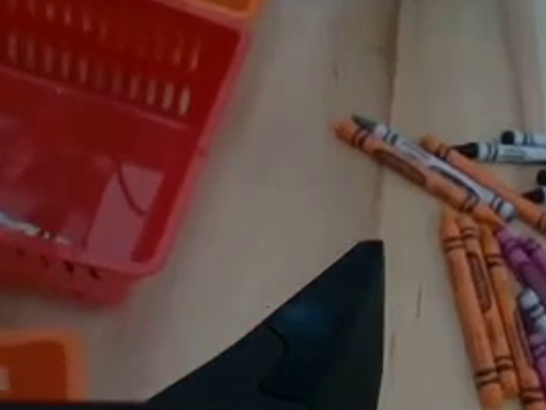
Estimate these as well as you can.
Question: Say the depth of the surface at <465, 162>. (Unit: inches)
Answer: 12.5 in or so.

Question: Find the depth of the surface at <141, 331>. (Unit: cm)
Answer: 24.9 cm or so.

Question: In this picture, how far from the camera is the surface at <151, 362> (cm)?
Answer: Approximately 24.4 cm.

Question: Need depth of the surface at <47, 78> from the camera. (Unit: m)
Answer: 0.296 m or so.

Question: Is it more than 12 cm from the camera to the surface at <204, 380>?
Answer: No.

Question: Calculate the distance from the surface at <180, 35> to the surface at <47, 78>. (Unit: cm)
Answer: About 6.4 cm.

